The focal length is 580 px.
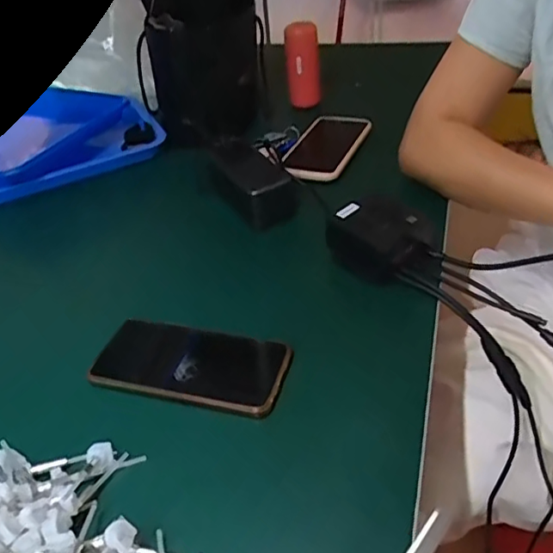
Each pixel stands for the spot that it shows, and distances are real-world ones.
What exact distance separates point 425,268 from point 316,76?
43.1 cm

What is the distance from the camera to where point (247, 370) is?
3.633 ft

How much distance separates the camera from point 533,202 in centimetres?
58.9

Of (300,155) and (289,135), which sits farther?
(300,155)

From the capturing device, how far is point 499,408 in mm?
602

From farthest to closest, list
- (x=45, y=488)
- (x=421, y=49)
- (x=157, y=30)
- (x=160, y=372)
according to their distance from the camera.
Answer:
(x=160, y=372), (x=421, y=49), (x=157, y=30), (x=45, y=488)

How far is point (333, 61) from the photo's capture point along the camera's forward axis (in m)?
0.875

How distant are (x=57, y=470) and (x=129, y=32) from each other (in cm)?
63.3

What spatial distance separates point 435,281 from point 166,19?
1.507 ft

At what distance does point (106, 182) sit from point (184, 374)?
0.498 meters

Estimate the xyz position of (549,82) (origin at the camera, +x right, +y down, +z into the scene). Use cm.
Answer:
(26.6, -18.9, 56.1)

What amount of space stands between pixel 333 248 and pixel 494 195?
189mm

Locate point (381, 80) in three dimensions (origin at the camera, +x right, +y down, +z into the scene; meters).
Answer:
(0.155, -0.290, 0.850)

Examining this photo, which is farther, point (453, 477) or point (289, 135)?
point (289, 135)

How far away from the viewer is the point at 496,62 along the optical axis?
22.57 inches

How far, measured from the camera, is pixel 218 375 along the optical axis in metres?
1.126

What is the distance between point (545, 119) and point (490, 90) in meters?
0.066

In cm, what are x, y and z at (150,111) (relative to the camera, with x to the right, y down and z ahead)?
(-18.6, -24.3, 84.4)

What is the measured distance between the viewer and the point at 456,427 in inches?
24.28

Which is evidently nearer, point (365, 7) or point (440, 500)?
point (440, 500)

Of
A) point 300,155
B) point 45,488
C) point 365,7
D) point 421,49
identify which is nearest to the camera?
point 45,488

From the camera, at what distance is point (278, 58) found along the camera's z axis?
35.31 inches

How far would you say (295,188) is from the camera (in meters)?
0.638
